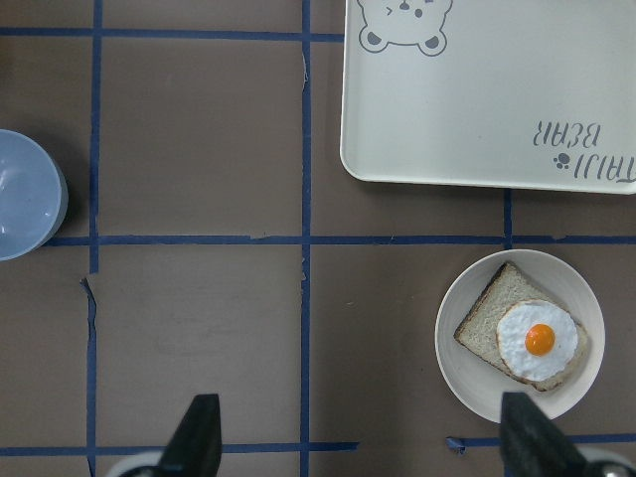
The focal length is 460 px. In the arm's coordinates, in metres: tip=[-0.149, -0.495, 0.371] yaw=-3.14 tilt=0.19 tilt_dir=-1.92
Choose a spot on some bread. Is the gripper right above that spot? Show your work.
Bread: pixel (509, 287)
Spot straight below the gripper: (313, 311)
Offset right in the image ≈ 0.222 m
Offset up in the image ≈ 0.024 m
Image right, in the arm's axes = (cos(yaw), sin(yaw)) = (cos(-3.14), sin(-3.14)) = (-1.000, -0.002)
Image up, in the arm's axes = (-sin(yaw), cos(yaw)) = (0.002, -1.000)
Move = offset right × image right + offset up × image up = 0.222 × (-1.000, -0.002) + 0.024 × (0.002, -1.000) = (-0.222, -0.024) m
Target = tip + move = (-0.149, -0.495) + (-0.222, -0.024) = (-0.371, -0.519) m
Length of the move = √((-0.222)² + (-0.024)²) = 0.223 m
Lined up (within 0.02 m)? 0.223 ≥ 0.02, so no
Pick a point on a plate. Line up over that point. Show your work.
Plate: pixel (473, 380)
Spot straight below the gripper: (313, 311)
Offset right in the image ≈ 0.183 m
Offset up in the image ≈ -0.082 m
Image right, in the arm's axes = (cos(yaw), sin(yaw)) = (cos(-3.14), sin(-3.14)) = (-1.000, -0.002)
Image up, in the arm's axes = (-sin(yaw), cos(yaw)) = (0.002, -1.000)
Move = offset right × image right + offset up × image up = 0.183 × (-1.000, -0.002) + (-0.082) × (0.002, -1.000) = (-0.183, 0.082) m
Target = tip + move = (-0.149, -0.495) + (-0.183, 0.082) = (-0.332, -0.413) m
Length of the move = √((-0.183)² + 0.082²) = 0.201 m
Lined up before moving (within 0.02 m)? 0.201 ≥ 0.02, so no
